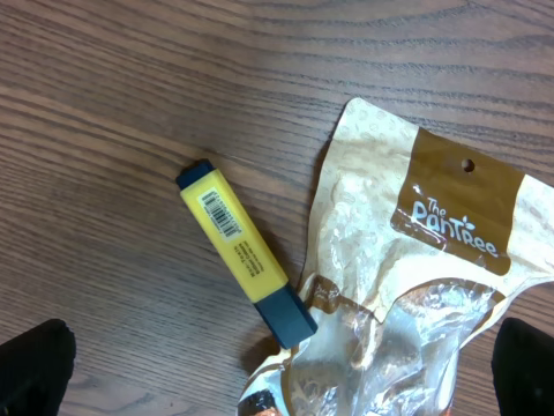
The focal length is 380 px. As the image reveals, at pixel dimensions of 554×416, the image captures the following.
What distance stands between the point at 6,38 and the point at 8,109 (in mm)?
37

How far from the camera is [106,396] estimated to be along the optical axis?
0.801 feet

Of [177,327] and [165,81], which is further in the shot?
[177,327]

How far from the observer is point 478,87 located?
211mm

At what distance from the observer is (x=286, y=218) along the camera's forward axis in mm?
223

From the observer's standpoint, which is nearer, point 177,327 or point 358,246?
point 358,246

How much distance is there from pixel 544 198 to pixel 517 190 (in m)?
0.018

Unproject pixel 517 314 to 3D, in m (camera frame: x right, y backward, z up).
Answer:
(0.154, -0.239, -0.069)

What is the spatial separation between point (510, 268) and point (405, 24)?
0.142 m

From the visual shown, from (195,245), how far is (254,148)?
2.66 inches

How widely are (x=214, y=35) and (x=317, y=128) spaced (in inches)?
2.98

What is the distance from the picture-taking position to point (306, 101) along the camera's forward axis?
0.210 metres

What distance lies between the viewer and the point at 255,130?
0.696ft

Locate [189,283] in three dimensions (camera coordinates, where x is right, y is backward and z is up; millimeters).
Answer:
(-53, -229, -46)

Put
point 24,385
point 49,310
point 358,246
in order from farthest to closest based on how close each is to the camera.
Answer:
point 49,310 > point 358,246 > point 24,385

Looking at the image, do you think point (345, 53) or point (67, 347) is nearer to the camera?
point (67, 347)

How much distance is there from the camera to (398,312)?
20.5 centimetres

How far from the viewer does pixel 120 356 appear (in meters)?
0.238

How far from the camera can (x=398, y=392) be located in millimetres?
215

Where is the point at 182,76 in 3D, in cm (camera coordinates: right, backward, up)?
(-5.2, -20.5, 7.2)

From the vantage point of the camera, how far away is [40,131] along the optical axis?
208 millimetres

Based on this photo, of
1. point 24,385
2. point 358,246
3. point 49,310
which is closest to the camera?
point 24,385
